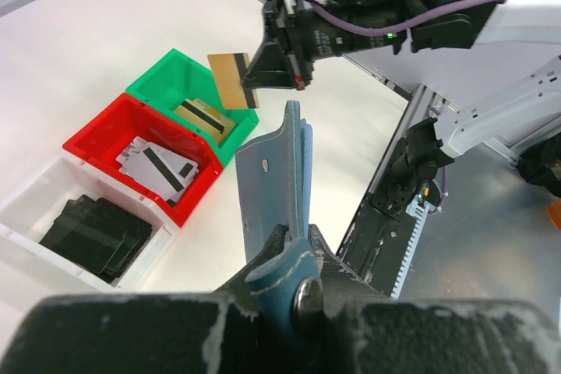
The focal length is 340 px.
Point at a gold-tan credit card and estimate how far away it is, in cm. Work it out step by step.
Pixel: (229, 79)
Edge pixels: (227, 53), (239, 108)
Size in the image = sqrt((239 - 227)**2 + (108 - 53)**2) = 56 px
Actual size ~ 7.6 cm
Distance = focal length * actual size / size in the image = 340 * 7.6 / 56 = 46.1 cm
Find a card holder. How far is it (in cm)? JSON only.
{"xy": [273, 175], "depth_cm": 15.1}
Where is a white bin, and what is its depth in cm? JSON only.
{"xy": [20, 206], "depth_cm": 41.0}
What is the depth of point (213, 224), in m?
0.533
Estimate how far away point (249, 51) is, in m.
0.715
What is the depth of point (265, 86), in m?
0.441
